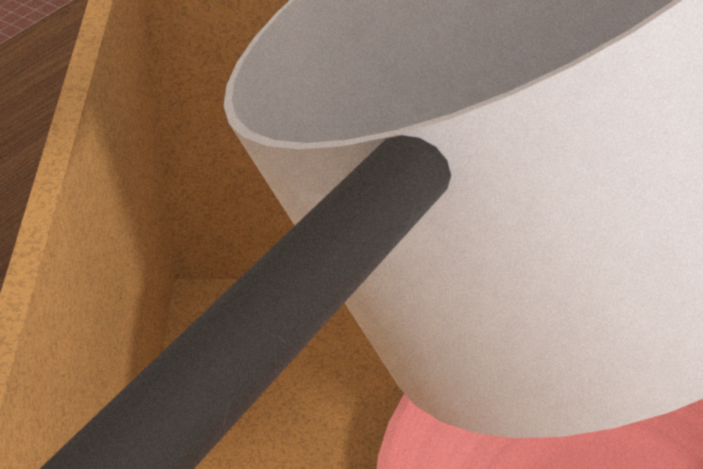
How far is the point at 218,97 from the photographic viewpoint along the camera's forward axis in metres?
0.71

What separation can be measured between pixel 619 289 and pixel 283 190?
0.353 feet

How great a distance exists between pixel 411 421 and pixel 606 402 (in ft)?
0.31

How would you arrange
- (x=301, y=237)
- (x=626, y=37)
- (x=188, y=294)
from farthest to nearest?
(x=188, y=294), (x=626, y=37), (x=301, y=237)

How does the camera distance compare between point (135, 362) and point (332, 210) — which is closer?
point (332, 210)

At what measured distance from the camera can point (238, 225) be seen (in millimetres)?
765

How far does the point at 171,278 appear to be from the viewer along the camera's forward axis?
780 millimetres

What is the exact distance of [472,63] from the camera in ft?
1.87

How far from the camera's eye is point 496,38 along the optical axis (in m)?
0.57

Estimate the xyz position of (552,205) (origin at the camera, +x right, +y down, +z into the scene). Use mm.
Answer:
(54, -8, 389)

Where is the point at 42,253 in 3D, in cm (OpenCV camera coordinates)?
(-10.1, 0.6, 47.4)

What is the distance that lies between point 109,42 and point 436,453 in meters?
0.22

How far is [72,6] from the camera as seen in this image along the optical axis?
1017 millimetres

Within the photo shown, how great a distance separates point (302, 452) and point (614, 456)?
21.7 centimetres

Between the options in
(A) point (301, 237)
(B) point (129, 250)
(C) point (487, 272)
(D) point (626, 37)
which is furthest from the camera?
(B) point (129, 250)

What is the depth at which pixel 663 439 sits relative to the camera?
0.51 meters

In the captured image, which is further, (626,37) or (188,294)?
(188,294)

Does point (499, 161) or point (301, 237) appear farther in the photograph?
point (499, 161)

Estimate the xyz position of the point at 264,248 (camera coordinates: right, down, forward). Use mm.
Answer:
(-47, 7, 775)

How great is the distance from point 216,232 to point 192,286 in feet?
0.12

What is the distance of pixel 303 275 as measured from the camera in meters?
0.33

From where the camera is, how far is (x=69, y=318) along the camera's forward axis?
51.7cm

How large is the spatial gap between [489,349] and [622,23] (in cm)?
19.1
